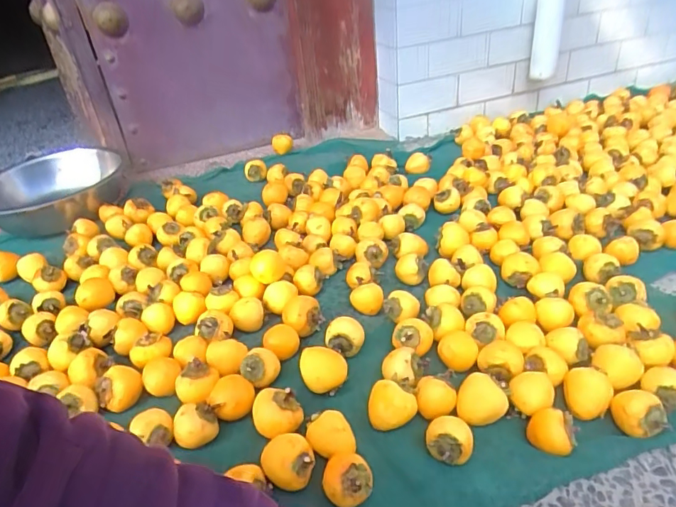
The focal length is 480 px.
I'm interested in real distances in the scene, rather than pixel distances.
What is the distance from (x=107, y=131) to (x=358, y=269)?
1035mm

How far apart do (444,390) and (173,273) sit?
577 millimetres

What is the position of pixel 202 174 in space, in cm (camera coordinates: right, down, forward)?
(-41.3, -24.1, 144.7)

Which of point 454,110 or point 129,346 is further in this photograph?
point 454,110

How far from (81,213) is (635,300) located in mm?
1237

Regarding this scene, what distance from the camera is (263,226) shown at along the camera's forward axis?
3.555 ft

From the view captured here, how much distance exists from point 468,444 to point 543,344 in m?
0.220

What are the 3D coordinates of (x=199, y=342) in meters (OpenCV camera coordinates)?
(-0.230, 0.148, 0.788)

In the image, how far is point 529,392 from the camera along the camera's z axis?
674 millimetres

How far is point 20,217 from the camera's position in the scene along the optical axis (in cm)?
119.3

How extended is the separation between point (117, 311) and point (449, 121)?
1.151m

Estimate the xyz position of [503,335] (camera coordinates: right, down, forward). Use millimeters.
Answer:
(258, 129, 763)

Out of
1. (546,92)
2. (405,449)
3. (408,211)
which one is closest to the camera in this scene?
(405,449)

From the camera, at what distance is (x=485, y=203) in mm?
1089

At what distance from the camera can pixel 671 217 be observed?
1.044 m

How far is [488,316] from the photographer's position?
78.0 cm

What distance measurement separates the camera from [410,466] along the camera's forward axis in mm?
621

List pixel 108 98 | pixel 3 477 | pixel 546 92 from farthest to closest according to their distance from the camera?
pixel 546 92 > pixel 108 98 > pixel 3 477

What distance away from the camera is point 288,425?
25.65 inches

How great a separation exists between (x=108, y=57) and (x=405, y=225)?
987mm

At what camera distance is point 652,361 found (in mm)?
722

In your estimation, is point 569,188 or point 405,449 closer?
point 405,449

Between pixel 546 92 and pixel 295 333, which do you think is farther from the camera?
pixel 546 92
